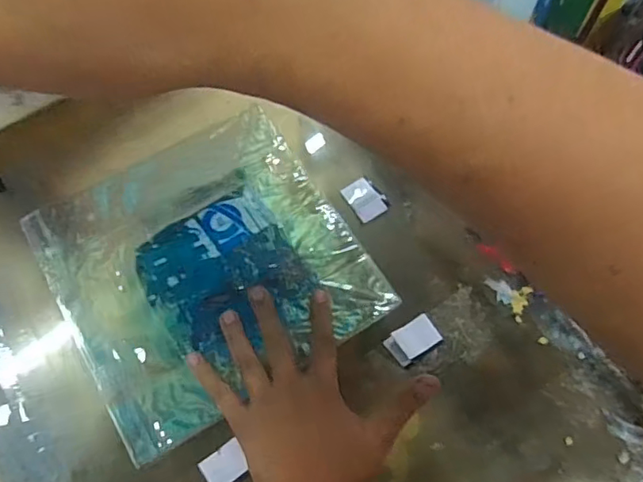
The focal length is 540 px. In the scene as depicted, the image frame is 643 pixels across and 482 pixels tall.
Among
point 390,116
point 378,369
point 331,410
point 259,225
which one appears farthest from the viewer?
point 259,225

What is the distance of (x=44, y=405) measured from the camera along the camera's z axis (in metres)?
0.428

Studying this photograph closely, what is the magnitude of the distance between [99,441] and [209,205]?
0.221 m

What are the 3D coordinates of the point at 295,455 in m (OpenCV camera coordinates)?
(-0.019, 0.154, 0.372)

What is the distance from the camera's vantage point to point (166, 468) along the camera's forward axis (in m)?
0.405

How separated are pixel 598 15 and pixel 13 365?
0.529m

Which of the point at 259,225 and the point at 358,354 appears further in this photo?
the point at 259,225

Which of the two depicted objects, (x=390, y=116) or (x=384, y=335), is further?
(x=384, y=335)

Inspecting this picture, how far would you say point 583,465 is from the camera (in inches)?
15.96

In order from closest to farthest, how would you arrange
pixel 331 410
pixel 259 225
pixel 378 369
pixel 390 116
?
1. pixel 390 116
2. pixel 331 410
3. pixel 378 369
4. pixel 259 225

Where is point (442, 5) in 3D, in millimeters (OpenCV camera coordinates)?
(32, -61, 151)

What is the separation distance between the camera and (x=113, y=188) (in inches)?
19.92

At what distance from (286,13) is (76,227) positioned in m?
0.416

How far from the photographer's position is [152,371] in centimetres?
43.5

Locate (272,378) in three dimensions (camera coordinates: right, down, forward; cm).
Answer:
(-3.9, 10.8, 41.1)

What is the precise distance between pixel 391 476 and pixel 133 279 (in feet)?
1.054

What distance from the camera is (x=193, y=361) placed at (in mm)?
429

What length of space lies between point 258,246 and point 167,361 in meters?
0.126

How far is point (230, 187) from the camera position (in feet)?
1.657

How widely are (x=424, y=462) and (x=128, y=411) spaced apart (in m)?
0.289

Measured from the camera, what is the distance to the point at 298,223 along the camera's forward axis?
0.491 m

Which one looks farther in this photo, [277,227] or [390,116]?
[277,227]

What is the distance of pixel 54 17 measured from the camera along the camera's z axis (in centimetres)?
12.9
